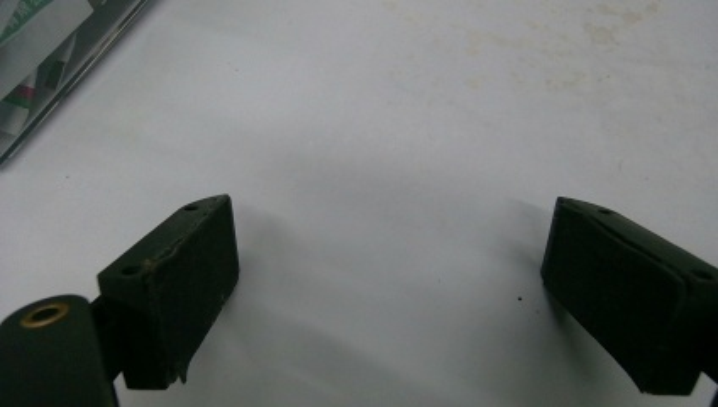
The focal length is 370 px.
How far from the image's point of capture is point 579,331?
9.2 centimetres

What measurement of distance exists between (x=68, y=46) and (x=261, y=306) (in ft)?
0.422

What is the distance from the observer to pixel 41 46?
0.130 m

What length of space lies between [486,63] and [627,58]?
0.058 meters

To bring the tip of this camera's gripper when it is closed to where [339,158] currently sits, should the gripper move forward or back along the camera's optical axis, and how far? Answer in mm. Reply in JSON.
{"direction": "forward", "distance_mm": 20}

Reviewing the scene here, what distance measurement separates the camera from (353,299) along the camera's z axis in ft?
0.365

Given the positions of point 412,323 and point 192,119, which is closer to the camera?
point 412,323

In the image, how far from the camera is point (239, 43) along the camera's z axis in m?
0.158

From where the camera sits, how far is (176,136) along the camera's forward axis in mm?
138

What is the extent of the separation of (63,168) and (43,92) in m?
0.032

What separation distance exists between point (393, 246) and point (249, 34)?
0.372 ft

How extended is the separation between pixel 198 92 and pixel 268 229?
0.244 ft

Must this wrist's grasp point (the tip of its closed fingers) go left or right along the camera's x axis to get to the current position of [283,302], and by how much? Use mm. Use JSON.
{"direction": "left", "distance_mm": 31}

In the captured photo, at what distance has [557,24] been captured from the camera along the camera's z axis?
0.159 metres

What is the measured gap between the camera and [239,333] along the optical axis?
93 millimetres

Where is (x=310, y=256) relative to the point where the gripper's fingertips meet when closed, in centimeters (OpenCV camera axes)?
(-2.4, 1.1, 0.5)

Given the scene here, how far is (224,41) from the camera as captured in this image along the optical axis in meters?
0.158

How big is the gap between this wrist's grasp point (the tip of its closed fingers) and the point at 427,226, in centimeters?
1.6

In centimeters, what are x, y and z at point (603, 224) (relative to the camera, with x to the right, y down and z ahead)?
(5.1, 0.5, 7.7)

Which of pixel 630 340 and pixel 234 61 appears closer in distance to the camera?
pixel 630 340

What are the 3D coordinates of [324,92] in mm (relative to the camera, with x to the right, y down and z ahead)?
(-13, -44, 145)

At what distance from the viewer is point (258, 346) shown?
0.318ft

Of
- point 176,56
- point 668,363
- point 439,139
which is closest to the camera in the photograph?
point 668,363

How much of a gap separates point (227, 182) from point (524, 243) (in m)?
0.092

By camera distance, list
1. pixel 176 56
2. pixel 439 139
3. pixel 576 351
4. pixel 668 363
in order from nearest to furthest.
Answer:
pixel 668 363
pixel 576 351
pixel 439 139
pixel 176 56

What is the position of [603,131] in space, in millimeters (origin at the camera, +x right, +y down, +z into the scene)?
(91, -26, 135)

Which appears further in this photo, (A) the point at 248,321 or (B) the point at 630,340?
(A) the point at 248,321
